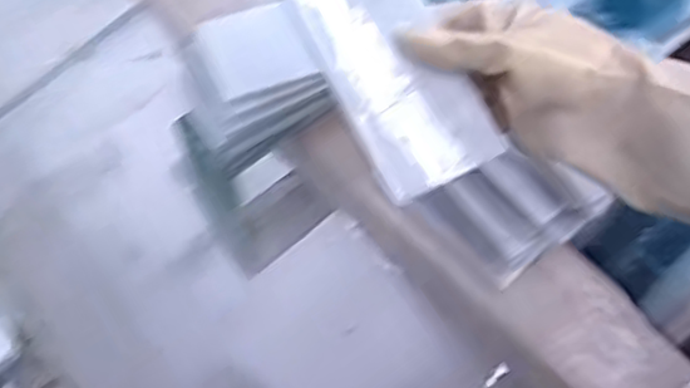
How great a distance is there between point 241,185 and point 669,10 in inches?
17.87

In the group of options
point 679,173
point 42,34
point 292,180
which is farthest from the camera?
point 42,34

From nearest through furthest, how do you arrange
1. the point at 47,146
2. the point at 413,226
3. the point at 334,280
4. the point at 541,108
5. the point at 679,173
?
the point at 679,173, the point at 541,108, the point at 413,226, the point at 334,280, the point at 47,146

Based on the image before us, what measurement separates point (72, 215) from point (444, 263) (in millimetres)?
846

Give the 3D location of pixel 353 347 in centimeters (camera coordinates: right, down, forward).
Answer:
(1.4, 23.0, 124.0)

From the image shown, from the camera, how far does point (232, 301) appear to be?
4.126 feet

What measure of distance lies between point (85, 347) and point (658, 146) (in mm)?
1048

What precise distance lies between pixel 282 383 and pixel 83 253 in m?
0.383

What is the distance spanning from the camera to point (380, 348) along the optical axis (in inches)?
48.62

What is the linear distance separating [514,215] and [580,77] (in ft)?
0.714

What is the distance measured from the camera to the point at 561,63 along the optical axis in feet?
1.386

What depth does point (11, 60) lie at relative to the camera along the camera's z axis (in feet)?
5.638

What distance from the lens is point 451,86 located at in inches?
17.67

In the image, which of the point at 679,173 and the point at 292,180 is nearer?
the point at 679,173

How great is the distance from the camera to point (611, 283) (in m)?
0.668

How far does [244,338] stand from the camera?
49.13 inches

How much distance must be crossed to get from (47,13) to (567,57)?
5.039 ft

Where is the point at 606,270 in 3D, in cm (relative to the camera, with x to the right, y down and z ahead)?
(22.1, 6.4, 67.3)

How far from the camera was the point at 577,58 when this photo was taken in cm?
42.4

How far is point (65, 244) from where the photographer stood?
1307 mm

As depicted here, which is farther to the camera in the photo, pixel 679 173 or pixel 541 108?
pixel 541 108

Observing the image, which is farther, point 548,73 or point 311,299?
point 311,299

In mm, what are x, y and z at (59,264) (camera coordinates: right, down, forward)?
(-452, 109, 1302)
